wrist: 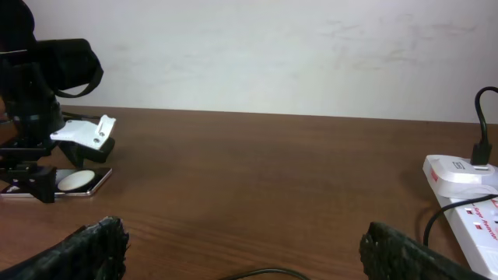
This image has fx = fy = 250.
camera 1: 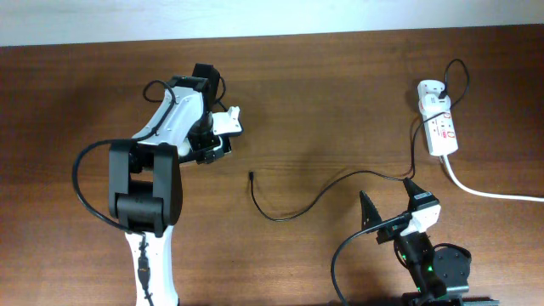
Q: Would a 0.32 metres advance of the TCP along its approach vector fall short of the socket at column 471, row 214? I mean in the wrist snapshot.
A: No.
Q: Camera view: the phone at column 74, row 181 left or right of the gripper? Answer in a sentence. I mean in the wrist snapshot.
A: It's left for the phone at column 74, row 181.
